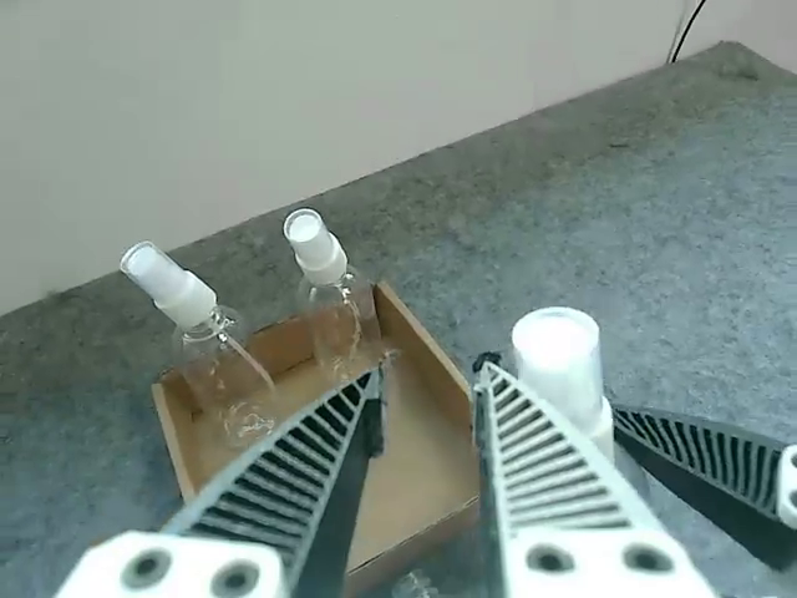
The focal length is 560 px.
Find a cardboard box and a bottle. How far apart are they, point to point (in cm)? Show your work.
Cardboard box: at (421, 485), depth ≈ 31.1 cm
Bottle: at (231, 385), depth ≈ 31.0 cm
Gap in the image plane ≈ 11.9 cm
Depth gap = 31.1 − 31.0 = 0.1 cm
Total distance = √(gap in the image plane² + depth gap²) = √(11.9² + 0.1²) = 11.9 cm
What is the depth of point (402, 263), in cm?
43.8
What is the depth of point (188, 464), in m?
0.296
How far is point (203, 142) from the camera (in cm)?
43.3
